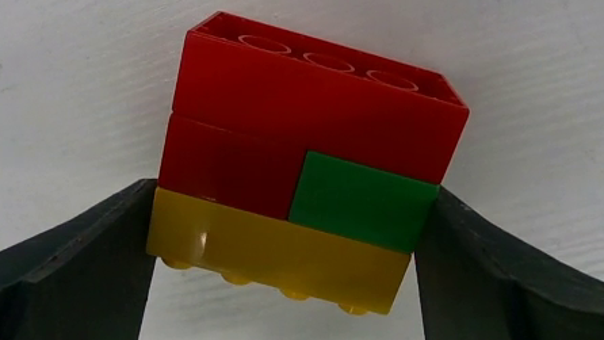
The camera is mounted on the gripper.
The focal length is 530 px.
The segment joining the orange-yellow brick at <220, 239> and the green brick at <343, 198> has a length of 1.2 inches.
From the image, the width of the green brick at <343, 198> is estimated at 0.7 inches.
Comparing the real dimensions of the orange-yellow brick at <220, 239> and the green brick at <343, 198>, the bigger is the orange-yellow brick.
